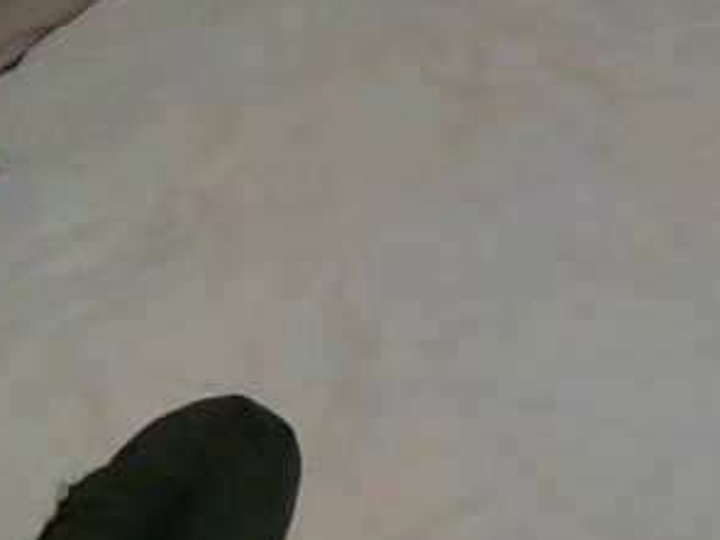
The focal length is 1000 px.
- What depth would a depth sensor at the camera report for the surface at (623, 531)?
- about 0.328 m
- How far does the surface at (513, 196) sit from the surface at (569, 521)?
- about 0.223 m
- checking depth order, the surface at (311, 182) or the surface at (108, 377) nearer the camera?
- the surface at (108, 377)
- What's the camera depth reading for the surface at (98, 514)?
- about 0.076 m
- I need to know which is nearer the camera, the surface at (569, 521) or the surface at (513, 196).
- the surface at (569, 521)
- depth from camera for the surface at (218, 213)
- about 0.576 m
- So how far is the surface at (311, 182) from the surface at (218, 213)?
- about 0.054 m
